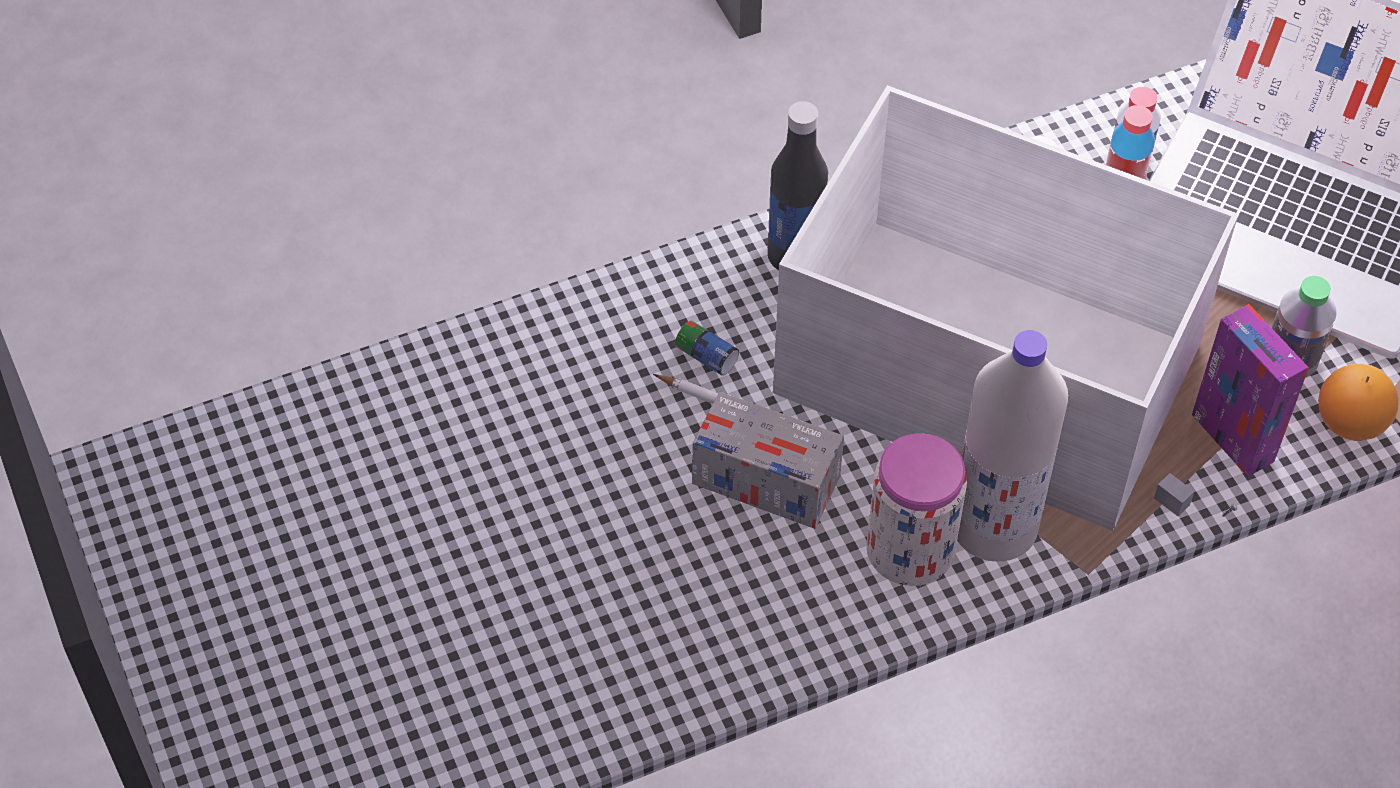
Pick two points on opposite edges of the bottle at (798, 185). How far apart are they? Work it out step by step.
Actual span ~ 5.7 cm
Edges: (770, 184), (825, 187)
Span in pixels = sqrt((825 - 770)**2 + (187 - 184)**2) = 55 px
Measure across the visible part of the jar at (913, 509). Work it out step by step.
Actual span ~ 8.7 cm
Edges: (871, 502), (960, 517)
Span in pixels = sqrt((960 - 871)**2 + (517 - 502)**2) = 90 px
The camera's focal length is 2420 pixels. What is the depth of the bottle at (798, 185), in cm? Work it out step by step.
Depth = focal length * actual span / span in pixels = 2420 * 5.7 / 55 = 250.8 cm
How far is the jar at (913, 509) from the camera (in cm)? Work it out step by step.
Depth = focal length * actual span / span in pixels = 2420 * 8.7 / 90 = 233.9 cm
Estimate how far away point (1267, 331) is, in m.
2.373
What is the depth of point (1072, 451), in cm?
236.6
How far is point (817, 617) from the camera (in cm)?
238.1
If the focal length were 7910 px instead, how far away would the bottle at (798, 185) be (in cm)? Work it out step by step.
Depth = focal length * actual span / span in pixels = 7910 * 5.7 / 55 = 819.8 cm
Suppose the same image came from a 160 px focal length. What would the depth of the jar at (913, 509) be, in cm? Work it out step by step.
Depth = focal length * actual span / span in pixels = 160 * 8.7 / 90 = 15.5 cm
